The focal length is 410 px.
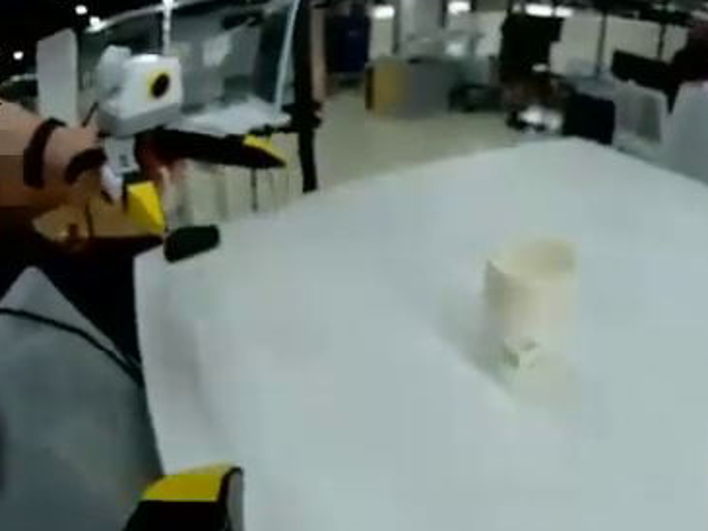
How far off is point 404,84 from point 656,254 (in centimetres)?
517.8

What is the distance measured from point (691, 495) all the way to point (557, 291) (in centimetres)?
19.6

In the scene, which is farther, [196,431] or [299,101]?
[299,101]

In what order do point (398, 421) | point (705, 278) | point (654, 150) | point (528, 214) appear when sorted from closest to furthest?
point (398, 421)
point (705, 278)
point (528, 214)
point (654, 150)

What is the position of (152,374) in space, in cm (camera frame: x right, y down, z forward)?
(-22.4, 10.7, 39.4)

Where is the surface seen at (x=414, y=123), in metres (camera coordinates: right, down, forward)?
(0.698, -1.850, 5.106)

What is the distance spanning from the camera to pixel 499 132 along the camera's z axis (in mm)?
4562

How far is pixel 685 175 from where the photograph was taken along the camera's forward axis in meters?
0.816

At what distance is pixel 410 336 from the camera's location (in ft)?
1.313

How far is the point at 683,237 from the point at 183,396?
747 millimetres

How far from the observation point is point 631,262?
0.470 m

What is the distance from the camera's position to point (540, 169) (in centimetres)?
82.6

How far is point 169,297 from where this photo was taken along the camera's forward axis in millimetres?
520

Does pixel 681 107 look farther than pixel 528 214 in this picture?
Yes

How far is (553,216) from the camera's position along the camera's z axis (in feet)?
2.013

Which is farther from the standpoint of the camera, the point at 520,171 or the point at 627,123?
the point at 627,123

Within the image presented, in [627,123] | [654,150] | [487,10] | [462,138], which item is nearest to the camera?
[654,150]

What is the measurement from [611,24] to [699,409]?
6.259m

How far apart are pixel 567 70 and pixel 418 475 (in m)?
6.279

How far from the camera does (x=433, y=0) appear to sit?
525.7cm

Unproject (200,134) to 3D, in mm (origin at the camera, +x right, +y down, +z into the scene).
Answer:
(-152, -121, 360)

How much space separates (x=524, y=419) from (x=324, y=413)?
0.165 m

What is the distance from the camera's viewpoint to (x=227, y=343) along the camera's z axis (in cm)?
42.5
